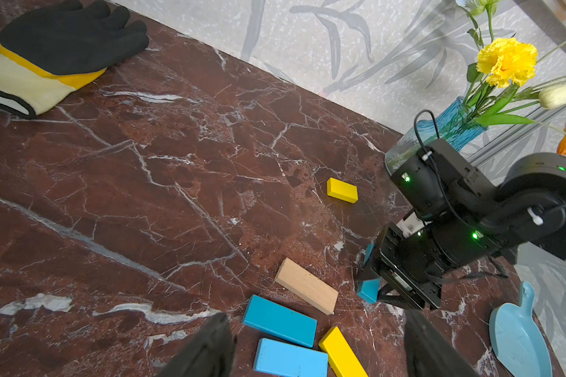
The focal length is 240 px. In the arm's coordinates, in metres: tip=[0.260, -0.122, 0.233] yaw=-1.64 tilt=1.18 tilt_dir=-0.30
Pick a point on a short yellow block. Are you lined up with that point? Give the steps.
Short yellow block: at (342, 190)
Where the gripper would land, going straight down: (213, 360)
Error right in the image ≈ 0.167 m
Error up in the image ≈ 0.254 m
Image right, in the arm's axes = (cos(yaw), sin(yaw)) = (cos(-1.64), sin(-1.64)) = (-0.069, -0.998)
Image up, in the arm's axes = (-sin(yaw), cos(yaw)) = (0.998, -0.069)
Move = error right · image right + error up · image up = 0.167 · (-0.069, -0.998) + 0.254 · (0.998, -0.069) = (0.242, -0.184) m
Target = tip + move = (0.260, -0.122) + (0.242, -0.184) = (0.502, -0.306) m
Distance to move = √(0.242² + (-0.184)²) = 0.304 m
Lined up (within 0.02 m)? 0.304 ≥ 0.02, so no
